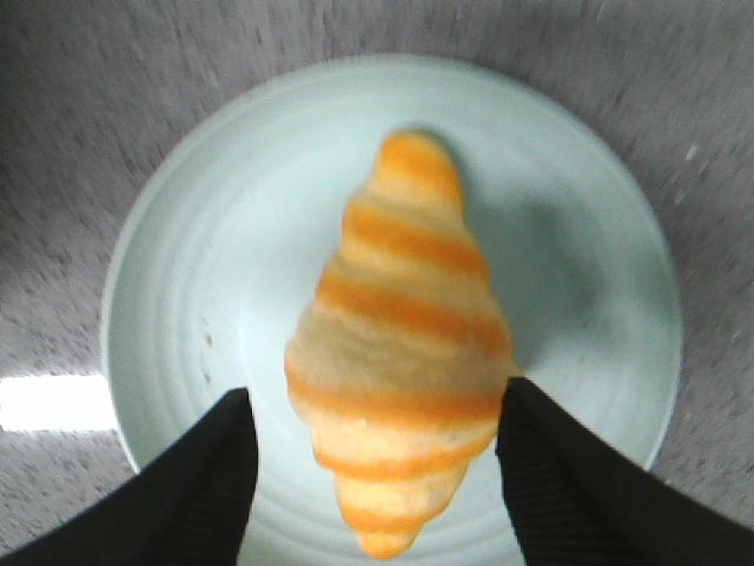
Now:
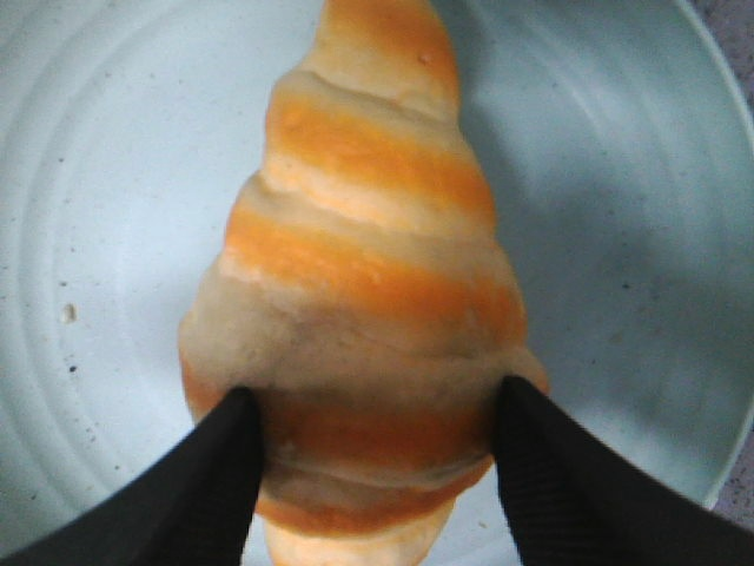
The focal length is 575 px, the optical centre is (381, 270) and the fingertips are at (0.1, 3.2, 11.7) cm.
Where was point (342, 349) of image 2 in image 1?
[391, 356]
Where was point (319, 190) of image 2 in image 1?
[377, 262]
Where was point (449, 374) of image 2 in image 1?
[455, 374]
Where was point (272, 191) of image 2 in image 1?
[348, 263]
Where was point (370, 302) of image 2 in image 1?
[407, 329]
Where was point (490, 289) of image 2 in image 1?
[485, 320]
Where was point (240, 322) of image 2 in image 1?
[329, 341]
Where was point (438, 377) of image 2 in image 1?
[449, 375]
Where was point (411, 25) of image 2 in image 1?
[431, 165]
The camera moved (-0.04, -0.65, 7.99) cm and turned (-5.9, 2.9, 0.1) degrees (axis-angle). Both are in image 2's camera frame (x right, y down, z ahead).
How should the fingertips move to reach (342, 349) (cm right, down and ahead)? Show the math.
Match in image 1: (391, 356)
Lens distortion: small
Corrected for the turn = (391, 356) rotated by (5.9, -2.9, -0.1) degrees = (362, 296)
Disparity in y = 296 - 349 = -53 px
Pixels from centre = 296 - 270 = 26 px
Depth = (focal length × move down - pixels from centre × move ahead) / disparity = (575 × (-0.65) - 26 × 7.99) / (-53) = (-373.75 - 207.74) / (-53) = -581.49 / (-53) = 11.0 cm
Right of the camera = (x - centre x) × depth / focal length = (342 - 381) × 11.0 / 575 = -0.7 cm
Down from the camera = (y - centre y) × depth / focal length = (349 - 270) × 11.0 / 575 = 1.5 cm
From the fingertips = (right, down, depth) - fingertips = (-0.7, 1.5, 11.0) - (0.1, 3.2, 11.7) = (-0.8, -1.7, -0.7) cm
Between the fingers? no
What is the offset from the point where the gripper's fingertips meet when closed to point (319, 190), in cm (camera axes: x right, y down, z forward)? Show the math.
Match in image 1: (377, 262)
Lens distortion: small, but the parallax is too slight for a reliable depth
Depth by eye ≈ 11.2 cm
Right of the camera = (x - centre x) × depth / focal length = (319 - 381) × 11.2 / 575 = -1.2 cm
Down from the camera = (y - centre y) × depth / focal length = (190 - 270) × 11.2 / 575 = -1.6 cm
From the fingertips = (right, down, depth) - fingertips = (-1.2, -1.6, 11.2) - (0.1, 3.2, 11.7) = (-1.3, -4.8, -0.5) cm
Between the fingers? no
